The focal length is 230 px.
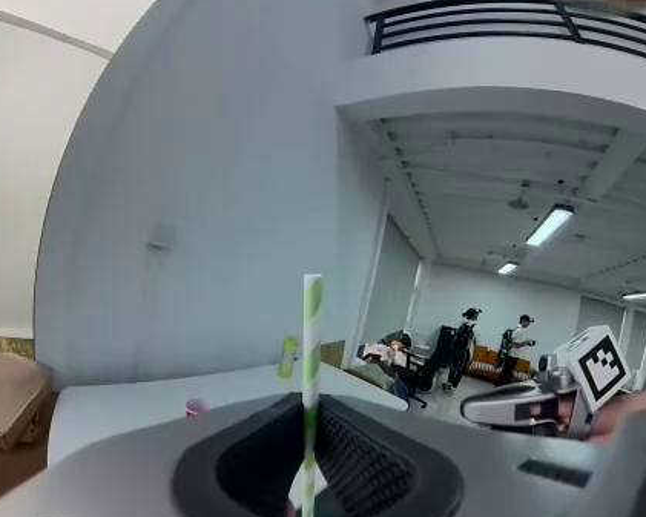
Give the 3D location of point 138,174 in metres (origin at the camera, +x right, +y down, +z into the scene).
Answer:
(-0.569, -0.283, 0.595)

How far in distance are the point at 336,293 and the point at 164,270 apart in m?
1.303

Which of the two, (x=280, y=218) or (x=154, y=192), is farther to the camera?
(x=280, y=218)

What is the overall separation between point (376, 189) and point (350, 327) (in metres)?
1.365

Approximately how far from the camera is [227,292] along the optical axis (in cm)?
94.4

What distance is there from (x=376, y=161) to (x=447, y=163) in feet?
2.564

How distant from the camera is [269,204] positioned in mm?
1096

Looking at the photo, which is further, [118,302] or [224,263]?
[224,263]

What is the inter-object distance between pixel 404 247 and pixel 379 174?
92.94 inches

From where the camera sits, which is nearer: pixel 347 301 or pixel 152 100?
pixel 152 100

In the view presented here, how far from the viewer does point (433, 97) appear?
1191 millimetres

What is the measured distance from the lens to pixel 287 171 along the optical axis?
116.8 centimetres

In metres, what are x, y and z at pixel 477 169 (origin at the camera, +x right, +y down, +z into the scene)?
(1.598, -0.952, 2.141)

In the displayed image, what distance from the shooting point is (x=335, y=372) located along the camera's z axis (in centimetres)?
107.6

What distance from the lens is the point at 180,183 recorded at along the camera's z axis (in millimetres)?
719

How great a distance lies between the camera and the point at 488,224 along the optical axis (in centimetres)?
337.2

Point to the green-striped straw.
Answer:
(310,356)

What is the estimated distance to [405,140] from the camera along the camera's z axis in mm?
2088
